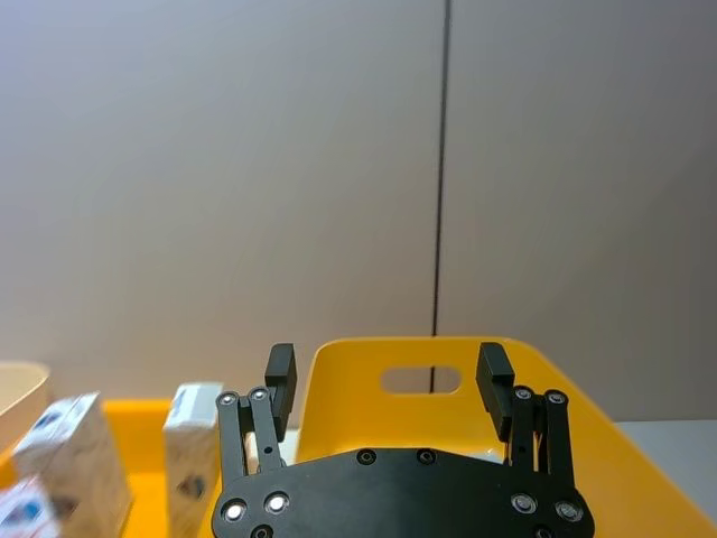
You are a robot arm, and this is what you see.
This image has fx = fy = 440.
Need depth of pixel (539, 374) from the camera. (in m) 0.387m.
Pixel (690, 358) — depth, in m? 0.476m.
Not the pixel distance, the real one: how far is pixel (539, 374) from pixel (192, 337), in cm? 33.9cm.
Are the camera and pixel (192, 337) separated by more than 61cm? No.
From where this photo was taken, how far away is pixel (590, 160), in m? 0.423m.
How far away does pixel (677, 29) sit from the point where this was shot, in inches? 15.6in.
